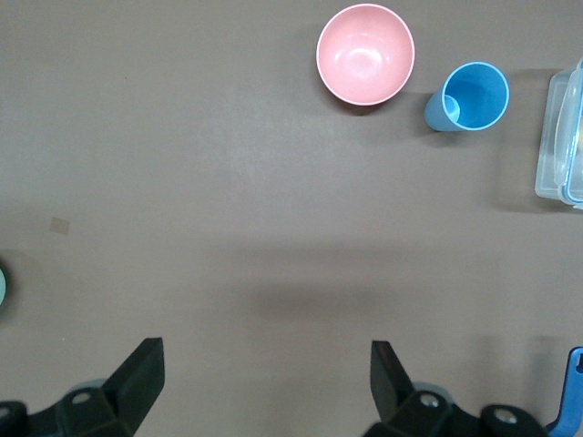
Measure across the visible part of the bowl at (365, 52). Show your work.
Real span ≈ 13.4 cm
Edge pixels: (316, 54), (414, 54)
Apparent span = 414 - 316 = 98 px
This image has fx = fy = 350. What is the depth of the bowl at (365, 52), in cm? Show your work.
Distance = focal length * real span / apparent span = 350 * 13.4 / 98 = 47.9 cm
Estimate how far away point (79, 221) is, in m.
0.57
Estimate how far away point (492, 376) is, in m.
0.58
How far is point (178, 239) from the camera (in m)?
0.57
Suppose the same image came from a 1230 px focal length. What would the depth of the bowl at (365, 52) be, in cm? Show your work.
Distance = focal length * real span / apparent span = 1230 * 13.4 / 98 = 168.2 cm
